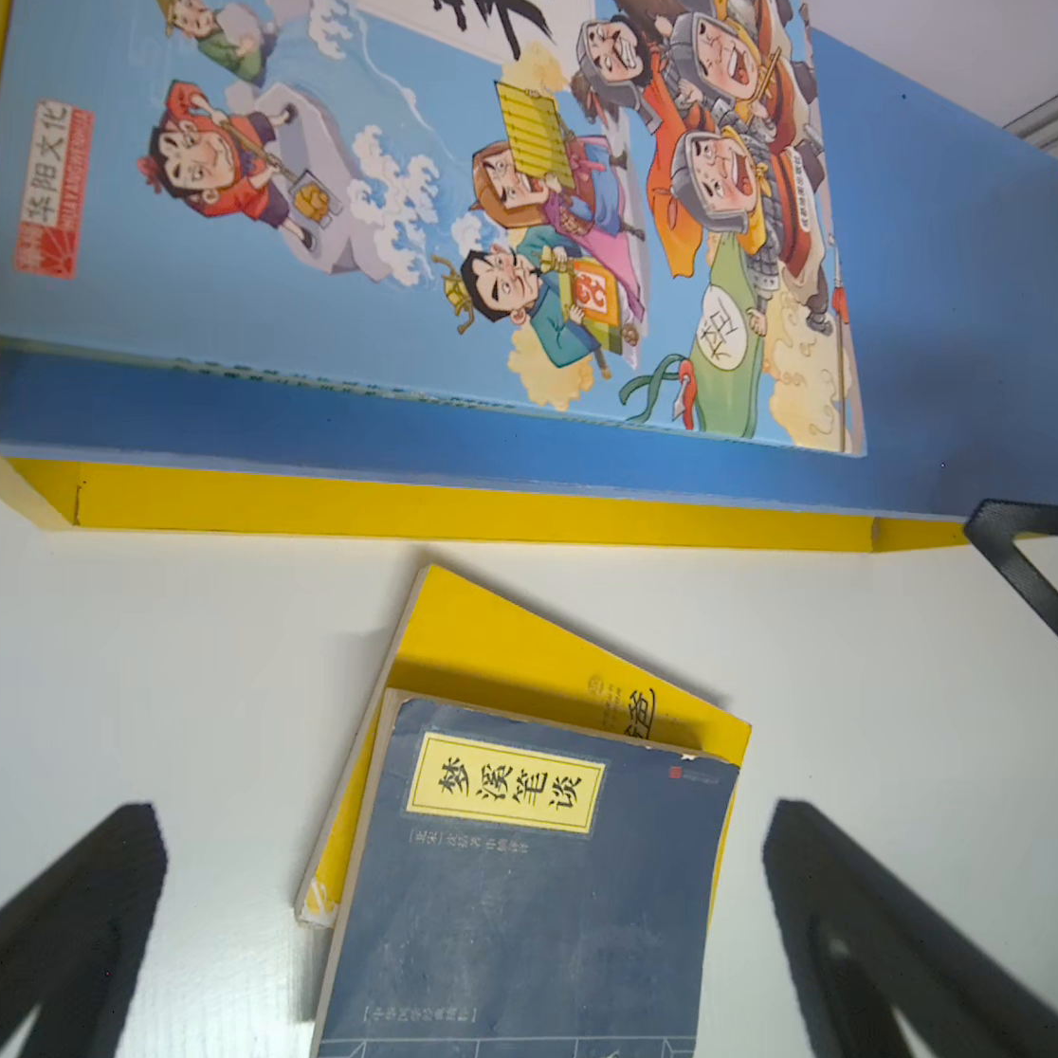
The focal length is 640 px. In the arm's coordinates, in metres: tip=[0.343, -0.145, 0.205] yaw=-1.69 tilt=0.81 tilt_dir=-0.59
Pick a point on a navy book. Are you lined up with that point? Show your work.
Navy book: at (531, 914)
Where the gripper would land if lowered vertically: (260, 706)
Error right in the picture ≈ 0.118 m
Error up in the picture ≈ -0.085 m
Picture right, in the arm's axes = (cos(yaw), sin(yaw)) = (cos(-1.69), sin(-1.69)) = (-0.119, -0.993)
Picture up, in the arm's axes = (-sin(yaw), cos(yaw)) = (0.993, -0.119)
Move = error right × picture right + error up × picture up = 0.118 × (-0.119, -0.993) + (-0.085) × (0.993, -0.119) = (-0.098, -0.107) m
Goal = tip + move = (0.343, -0.145) + (-0.098, -0.107) = (0.245, -0.252) m
Distance to move = √((-0.098)² + (-0.107)²) = 0.145 m
Lined up (within 0.02 m)? 0.145 ≥ 0.02, so no
